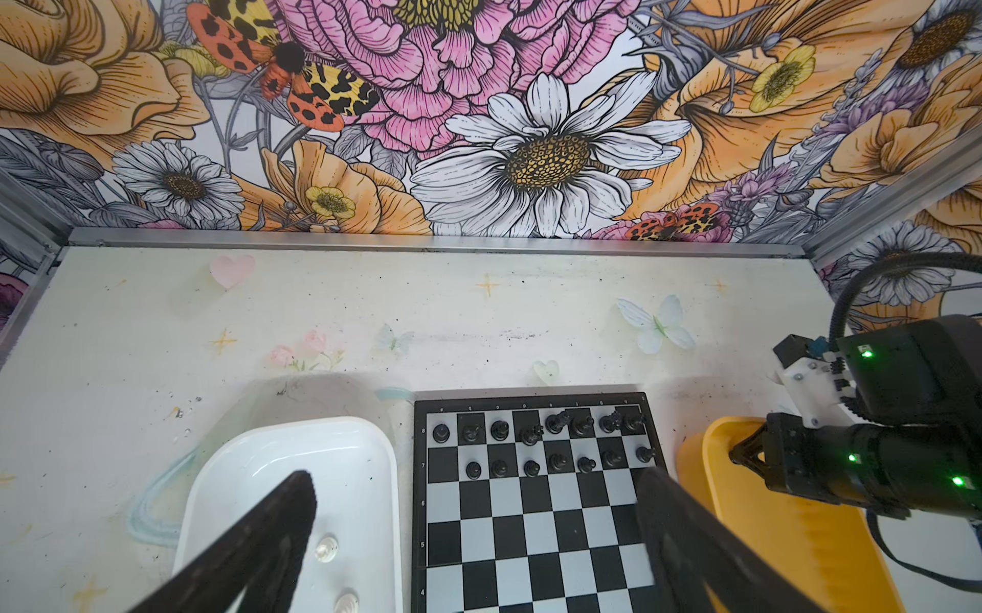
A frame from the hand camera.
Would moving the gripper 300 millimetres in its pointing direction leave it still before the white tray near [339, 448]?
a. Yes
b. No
b
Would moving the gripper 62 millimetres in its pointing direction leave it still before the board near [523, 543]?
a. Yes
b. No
a
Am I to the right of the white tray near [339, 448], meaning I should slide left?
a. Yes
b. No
a
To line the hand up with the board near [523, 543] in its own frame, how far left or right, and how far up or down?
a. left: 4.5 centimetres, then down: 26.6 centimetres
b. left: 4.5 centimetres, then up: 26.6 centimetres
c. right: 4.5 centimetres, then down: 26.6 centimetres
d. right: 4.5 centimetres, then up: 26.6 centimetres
c
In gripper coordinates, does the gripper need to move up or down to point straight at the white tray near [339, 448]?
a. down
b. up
a
